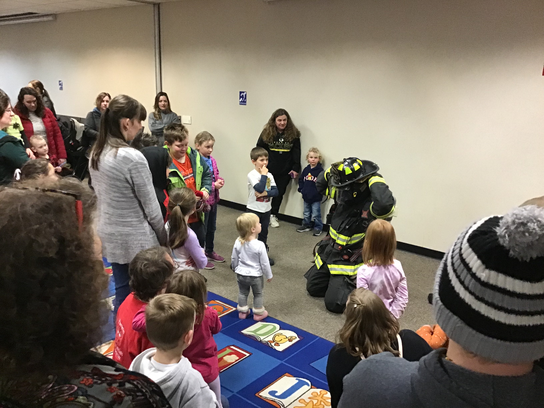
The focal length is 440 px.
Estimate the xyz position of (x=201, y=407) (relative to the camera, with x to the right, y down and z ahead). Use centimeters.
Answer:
(-25, 72, 157)

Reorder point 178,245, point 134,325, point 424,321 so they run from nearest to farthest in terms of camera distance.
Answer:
point 134,325 → point 178,245 → point 424,321

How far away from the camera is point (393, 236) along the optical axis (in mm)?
2840

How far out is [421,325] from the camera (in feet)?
11.2

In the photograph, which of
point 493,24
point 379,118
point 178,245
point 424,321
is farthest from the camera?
point 379,118

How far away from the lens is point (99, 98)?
6.29 meters

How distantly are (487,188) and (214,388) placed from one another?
356cm

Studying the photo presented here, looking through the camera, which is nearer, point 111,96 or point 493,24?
point 493,24

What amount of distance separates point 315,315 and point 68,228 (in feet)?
9.85

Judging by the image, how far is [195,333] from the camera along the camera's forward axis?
6.63 feet

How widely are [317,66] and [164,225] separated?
360cm

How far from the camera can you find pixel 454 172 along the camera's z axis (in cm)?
466

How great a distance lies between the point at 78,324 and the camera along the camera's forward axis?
0.78 m

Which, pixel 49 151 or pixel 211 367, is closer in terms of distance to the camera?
pixel 211 367

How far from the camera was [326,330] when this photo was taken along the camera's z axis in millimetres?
3332

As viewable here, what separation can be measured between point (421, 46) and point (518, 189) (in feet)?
5.78

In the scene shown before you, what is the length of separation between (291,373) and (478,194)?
2905mm

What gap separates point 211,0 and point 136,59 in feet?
6.54

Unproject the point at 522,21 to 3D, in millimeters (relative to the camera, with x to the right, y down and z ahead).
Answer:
(2286, -1666, 4031)

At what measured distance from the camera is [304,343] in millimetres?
3145

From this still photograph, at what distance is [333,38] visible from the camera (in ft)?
17.4

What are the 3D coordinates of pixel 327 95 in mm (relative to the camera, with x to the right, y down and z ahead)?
(691, -1344, 5492)

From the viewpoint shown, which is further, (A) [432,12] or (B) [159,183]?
(A) [432,12]
